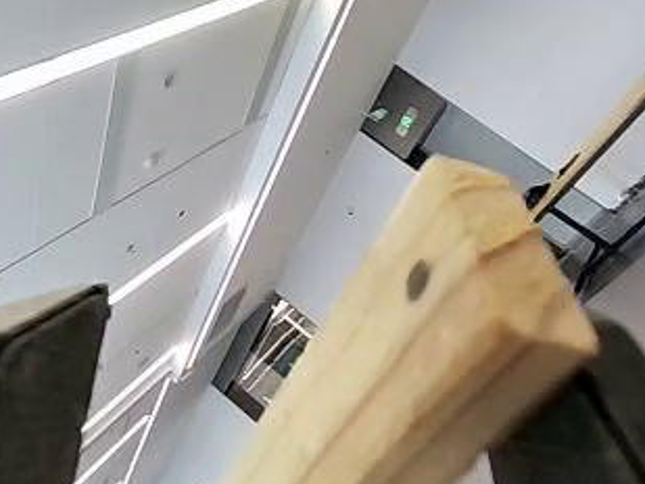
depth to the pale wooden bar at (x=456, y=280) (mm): 68
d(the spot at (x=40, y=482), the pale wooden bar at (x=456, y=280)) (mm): 56
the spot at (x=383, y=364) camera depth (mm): 79
